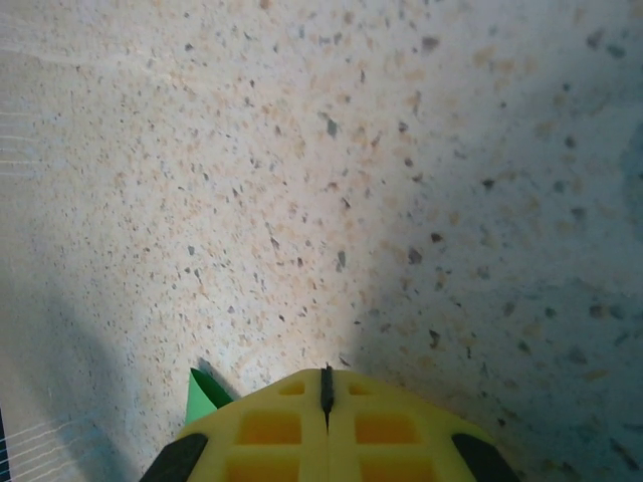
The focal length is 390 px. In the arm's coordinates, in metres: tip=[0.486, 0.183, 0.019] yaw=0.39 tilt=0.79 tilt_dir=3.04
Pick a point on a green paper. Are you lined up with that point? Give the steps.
Green paper: at (206, 396)
Going straight down, the gripper lands at: (351, 378)
Offset right in the image ≈ -0.063 m
Offset up in the image ≈ -0.025 m
Image right, in the arm's axes = (cos(yaw), sin(yaw)) = (cos(0.39), sin(0.39)) = (0.925, 0.380)
Image up, in the arm's axes = (-sin(yaw), cos(yaw)) = (-0.380, 0.925)
Move = offset right × image right + offset up × image up = -0.063 × (0.925, 0.380) + (-0.025) × (-0.380, 0.925) = (-0.049, -0.047) m
New position = tip + move = (0.486, 0.183) + (-0.049, -0.047) = (0.437, 0.136) m
Length of the move = √((-0.049)² + (-0.047)²) = 0.068 m
Lined up (within 0.02 m)? 0.068 ≥ 0.02, so no
